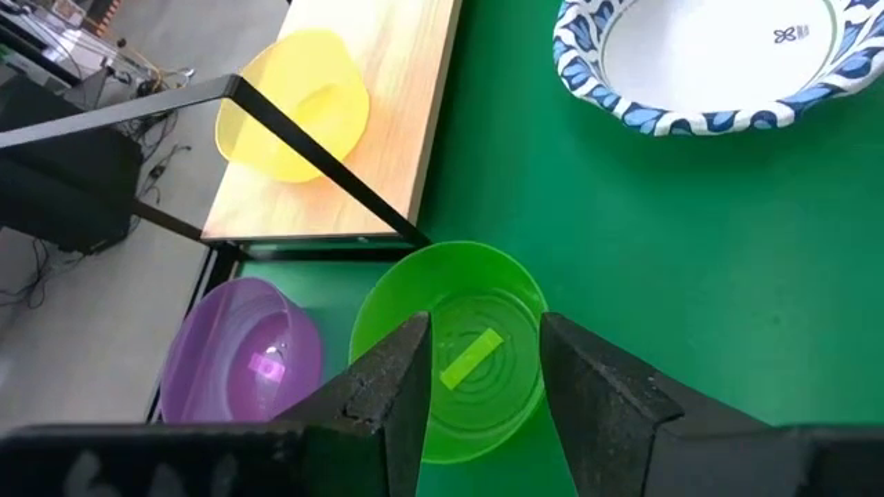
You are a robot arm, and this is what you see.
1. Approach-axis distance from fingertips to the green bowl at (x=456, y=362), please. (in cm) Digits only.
14.2
